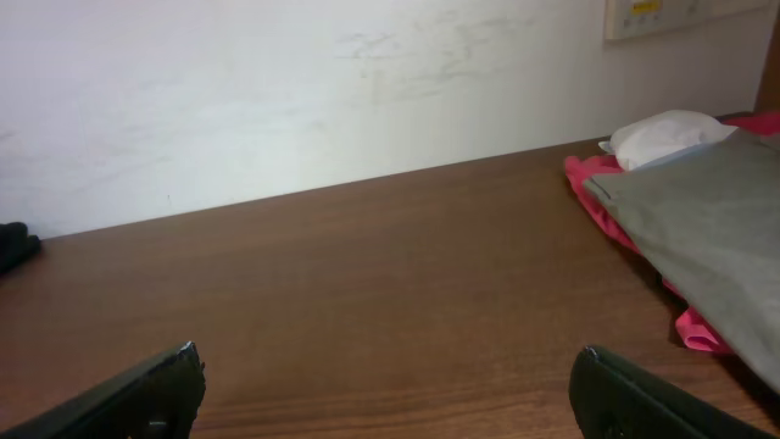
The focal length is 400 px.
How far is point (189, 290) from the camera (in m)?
0.446
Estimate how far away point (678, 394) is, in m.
0.067
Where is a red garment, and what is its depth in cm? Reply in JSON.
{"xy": [700, 337], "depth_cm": 26.9}
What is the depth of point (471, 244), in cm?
42.5
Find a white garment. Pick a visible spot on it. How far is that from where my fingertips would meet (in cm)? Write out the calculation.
Where the fingertips would meet: pixel (385, 363), depth ≈ 9.5 cm
White garment: pixel (675, 129), depth ≈ 47.3 cm
Ahead = object depth - fingertip depth = 47.3 - 9.5 = 37.8 cm
Right of the fingertips ≈ 35.0 cm
Down from the fingertips ≈ -14.1 cm
Total distance = sqrt(ahead^2 + right^2 + down^2) = sqrt(37.8^2 + 35.0^2 + (-14.1)^2) = 53.4 cm
